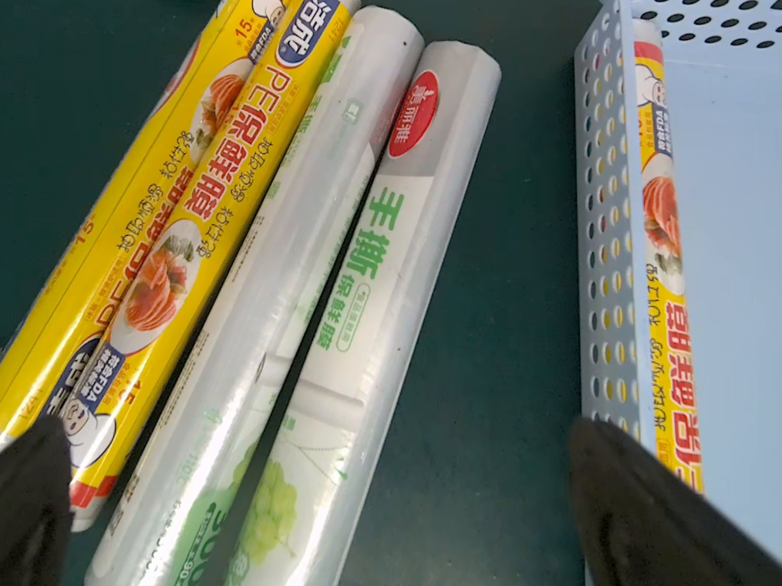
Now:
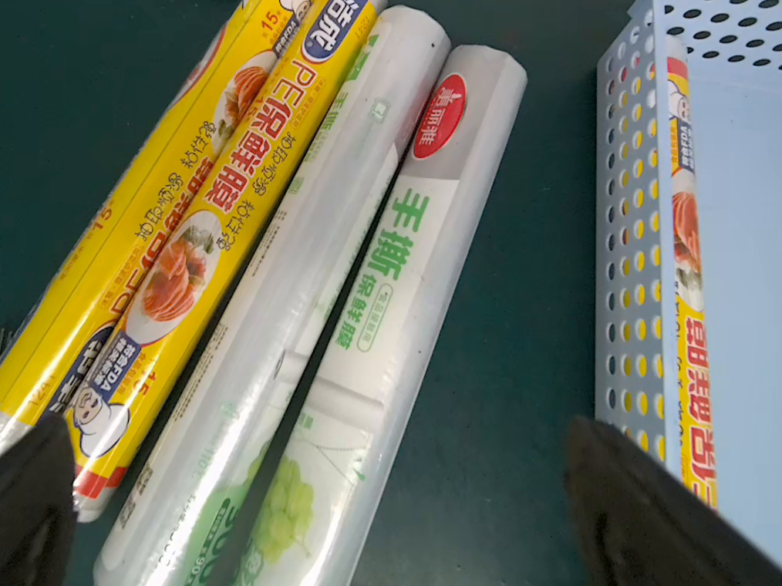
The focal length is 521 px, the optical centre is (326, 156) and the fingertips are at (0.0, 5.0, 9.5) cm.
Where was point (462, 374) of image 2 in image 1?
[448, 370]
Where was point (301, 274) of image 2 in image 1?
[280, 278]
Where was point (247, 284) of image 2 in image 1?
[227, 291]
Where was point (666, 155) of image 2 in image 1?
[636, 141]
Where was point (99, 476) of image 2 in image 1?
[89, 486]
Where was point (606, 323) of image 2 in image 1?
[589, 312]
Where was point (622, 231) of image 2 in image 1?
[600, 219]
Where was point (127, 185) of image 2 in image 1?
[108, 198]
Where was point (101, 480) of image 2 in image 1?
[91, 490]
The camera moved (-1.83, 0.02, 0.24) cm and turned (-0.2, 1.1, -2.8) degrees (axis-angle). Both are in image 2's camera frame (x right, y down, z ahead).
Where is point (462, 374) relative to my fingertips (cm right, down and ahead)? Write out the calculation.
Match in image 1: (448, 370)
Lens distortion: small
Without the rotation = (448, 370) rotated by (0.2, -1.1, 2.8) degrees = (427, 372)
Shift in x = 427 - 462 = -35 px
Pixels from centre = 427 - 326 = 101 px
Depth = (focal length * move right - pixels from centre * move ahead) / shift = (521 * (-1.83) - 101 * 0.24) / (-35) = (-953.43 - 24.24) / (-35) = -977.67 / (-35) = 27.9 cm
Right of the camera ~ 7.3 cm
Down from the camera ~ 11.0 cm
From the fingertips = (right, down, depth) - fingertips = (7.3, 11.0, 27.9) - (0.0, 5.0, 9.5) = (7.3, 6.0, 18.4) cm
Between the fingers? no
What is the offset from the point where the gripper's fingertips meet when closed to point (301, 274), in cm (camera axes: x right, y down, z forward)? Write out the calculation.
Match in image 1: (280, 278)
Lens distortion: small
Without the rotation = (280, 278) rotated by (0.2, -1.1, 2.8) degrees = (264, 274)
Shift in x = 264 - 301 = -37 px
Pixels from centre = 264 - 326 = -62 px
Depth = (focal length * move right - pixels from centre * move ahead) / shift = (521 * (-1.83) - (-62) * 0.24) / (-37) = (-953.43 - (-14.88)) / (-37) = -938.55 / (-37) = 25.4 cm
Right of the camera ~ -1.2 cm
Down from the camera ~ 5.4 cm
From the fingertips = (right, down, depth) - fingertips = (-1.2, 5.4, 25.4) - (0.0, 5.0, 9.5) = (-1.2, 0.4, 15.9) cm
Between the fingers? no
